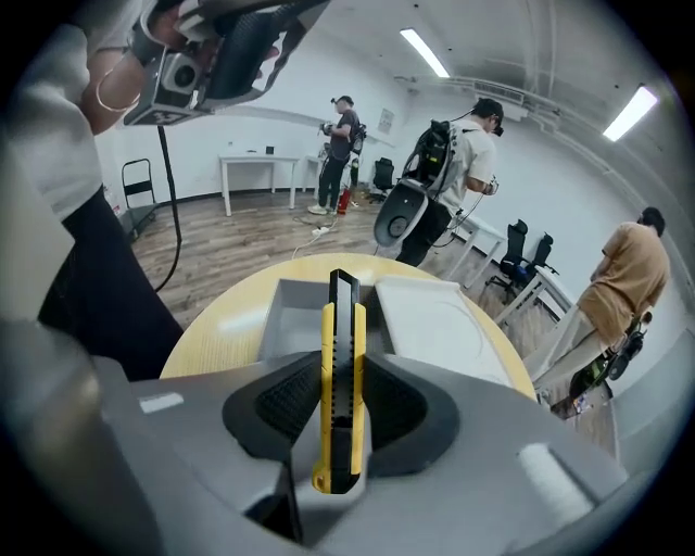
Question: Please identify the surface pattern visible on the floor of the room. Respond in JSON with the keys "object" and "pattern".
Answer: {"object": "floor", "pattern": "wood-grain planks"}

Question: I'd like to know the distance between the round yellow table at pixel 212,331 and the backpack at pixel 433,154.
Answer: About 1.13 meters, straight-line.

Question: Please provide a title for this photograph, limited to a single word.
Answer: Workspace

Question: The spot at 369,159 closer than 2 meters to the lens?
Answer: no

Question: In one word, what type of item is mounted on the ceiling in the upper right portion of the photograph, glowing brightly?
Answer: Light

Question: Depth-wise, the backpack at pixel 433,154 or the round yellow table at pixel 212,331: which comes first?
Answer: Looks like the round yellow table.

